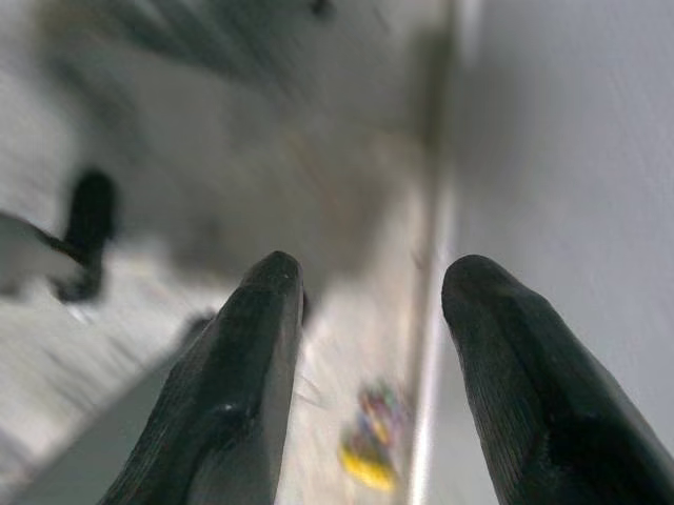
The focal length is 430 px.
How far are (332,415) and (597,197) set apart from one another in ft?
1.69

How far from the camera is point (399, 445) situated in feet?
2.03

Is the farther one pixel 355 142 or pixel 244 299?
pixel 355 142

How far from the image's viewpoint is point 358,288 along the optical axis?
2.084 feet

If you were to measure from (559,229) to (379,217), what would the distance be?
362 millimetres

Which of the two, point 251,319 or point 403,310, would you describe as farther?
point 403,310

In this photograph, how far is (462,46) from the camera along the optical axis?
51.8cm

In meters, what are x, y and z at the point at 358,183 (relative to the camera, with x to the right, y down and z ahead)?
(0.035, -0.095, 0.629)

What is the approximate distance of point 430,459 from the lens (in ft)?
1.74

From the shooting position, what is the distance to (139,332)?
2.086 ft

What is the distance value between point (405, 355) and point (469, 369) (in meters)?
0.57

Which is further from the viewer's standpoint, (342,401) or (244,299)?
(342,401)

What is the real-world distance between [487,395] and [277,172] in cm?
57.8

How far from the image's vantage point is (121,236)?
2.034 ft

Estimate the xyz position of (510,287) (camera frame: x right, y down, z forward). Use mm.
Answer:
(34, 8, 82)

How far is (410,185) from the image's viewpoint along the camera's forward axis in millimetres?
623

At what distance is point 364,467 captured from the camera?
606 mm

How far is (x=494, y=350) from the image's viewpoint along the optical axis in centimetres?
7.2

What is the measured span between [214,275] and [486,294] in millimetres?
592

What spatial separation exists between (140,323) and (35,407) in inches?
8.13

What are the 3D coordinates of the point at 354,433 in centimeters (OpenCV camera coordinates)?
(2.9, 28.1, 64.0)
